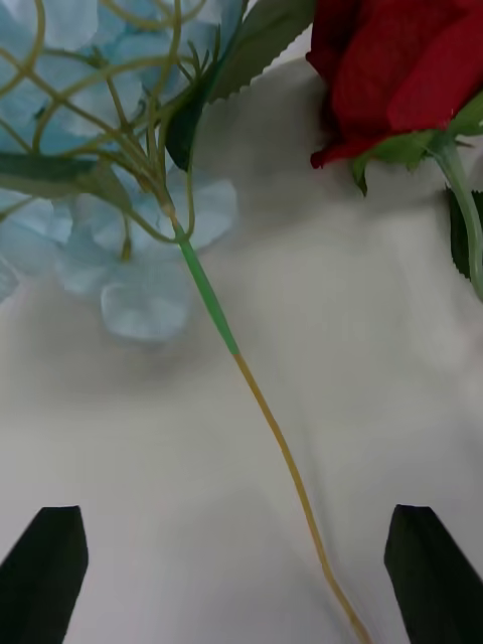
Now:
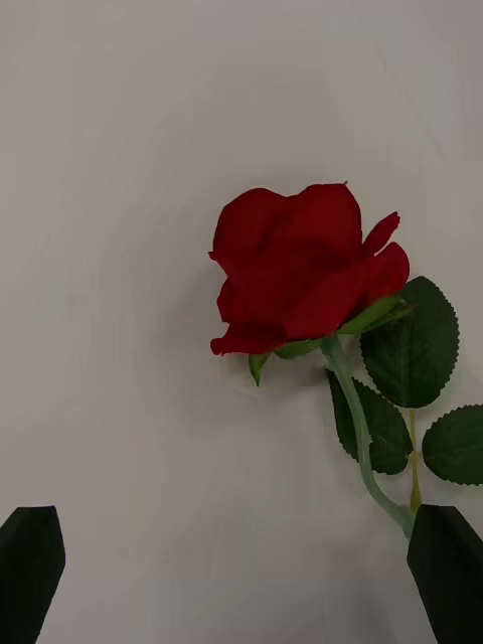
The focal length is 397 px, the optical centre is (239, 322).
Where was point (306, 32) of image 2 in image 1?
out of view
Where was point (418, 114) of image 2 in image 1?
out of view
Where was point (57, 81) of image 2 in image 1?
out of view
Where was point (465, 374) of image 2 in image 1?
out of view
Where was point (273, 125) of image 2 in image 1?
out of view
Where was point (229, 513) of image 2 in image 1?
[354, 344]
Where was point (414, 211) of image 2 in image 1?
out of view
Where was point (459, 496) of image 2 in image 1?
out of view
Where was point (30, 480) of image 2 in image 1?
[148, 300]
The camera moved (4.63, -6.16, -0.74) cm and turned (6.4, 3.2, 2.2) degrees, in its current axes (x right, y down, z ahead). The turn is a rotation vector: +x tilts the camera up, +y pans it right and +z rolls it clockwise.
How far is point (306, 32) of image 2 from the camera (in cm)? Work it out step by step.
Match in image 1: out of view, so can't triangulate
Depth ≈ 24.2 cm
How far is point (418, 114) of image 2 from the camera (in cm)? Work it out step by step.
Match in image 1: out of view, so can't triangulate
Depth ≈ 23.6 cm
